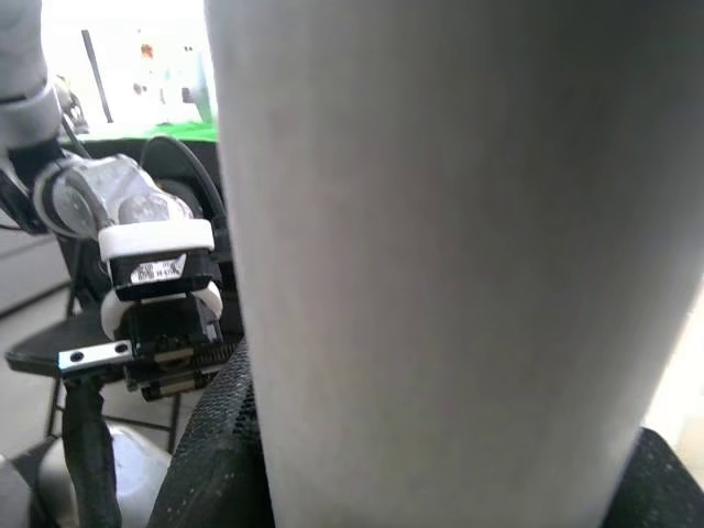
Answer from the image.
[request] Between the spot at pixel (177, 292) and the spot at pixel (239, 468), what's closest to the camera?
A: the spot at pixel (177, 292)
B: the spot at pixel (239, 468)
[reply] B
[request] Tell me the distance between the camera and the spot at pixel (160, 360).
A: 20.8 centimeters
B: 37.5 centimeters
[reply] A
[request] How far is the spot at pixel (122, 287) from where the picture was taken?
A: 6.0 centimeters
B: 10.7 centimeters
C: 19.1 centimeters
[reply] C
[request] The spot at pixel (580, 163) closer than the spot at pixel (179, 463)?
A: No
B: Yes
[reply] B
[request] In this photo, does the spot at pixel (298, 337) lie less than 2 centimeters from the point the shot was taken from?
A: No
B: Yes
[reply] A
